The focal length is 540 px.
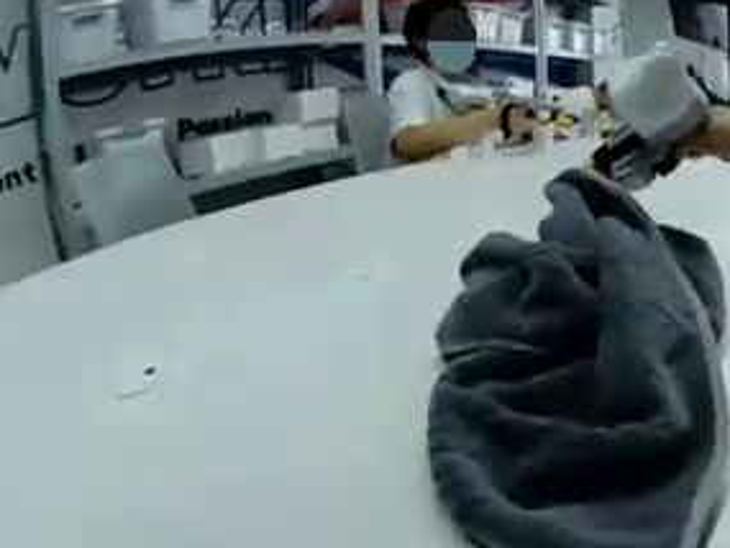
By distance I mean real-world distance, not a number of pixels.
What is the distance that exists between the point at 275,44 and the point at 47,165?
1.115m

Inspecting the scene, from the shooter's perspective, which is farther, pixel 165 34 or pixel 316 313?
pixel 165 34

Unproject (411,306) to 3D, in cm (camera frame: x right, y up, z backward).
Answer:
(4.0, -2.8, -47.5)

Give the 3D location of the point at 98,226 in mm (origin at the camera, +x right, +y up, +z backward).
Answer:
(-722, 144, -1328)

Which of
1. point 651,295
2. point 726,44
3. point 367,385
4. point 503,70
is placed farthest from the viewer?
point 503,70

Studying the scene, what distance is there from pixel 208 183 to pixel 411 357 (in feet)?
6.717

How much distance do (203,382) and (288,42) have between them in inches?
84.85

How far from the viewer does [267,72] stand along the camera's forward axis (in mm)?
2679

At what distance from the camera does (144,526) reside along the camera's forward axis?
24.2cm

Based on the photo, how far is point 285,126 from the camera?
2.413 meters

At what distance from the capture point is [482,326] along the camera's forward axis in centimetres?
32.9

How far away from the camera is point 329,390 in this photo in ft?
1.156

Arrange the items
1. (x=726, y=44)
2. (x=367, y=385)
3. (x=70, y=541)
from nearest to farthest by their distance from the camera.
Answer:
(x=70, y=541) → (x=367, y=385) → (x=726, y=44)

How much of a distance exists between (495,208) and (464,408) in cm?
59.9

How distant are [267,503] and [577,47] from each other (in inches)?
181.77

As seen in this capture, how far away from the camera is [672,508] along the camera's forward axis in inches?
7.10

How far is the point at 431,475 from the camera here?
9.37 inches

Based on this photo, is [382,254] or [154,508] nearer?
[154,508]

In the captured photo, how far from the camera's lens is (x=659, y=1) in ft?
14.752

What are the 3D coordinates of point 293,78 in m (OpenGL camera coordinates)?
(-0.419, 1.049, -2.771)

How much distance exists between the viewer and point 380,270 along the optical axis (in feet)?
1.927

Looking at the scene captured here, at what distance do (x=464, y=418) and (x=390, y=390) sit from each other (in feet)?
0.287

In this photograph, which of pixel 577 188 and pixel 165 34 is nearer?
pixel 577 188
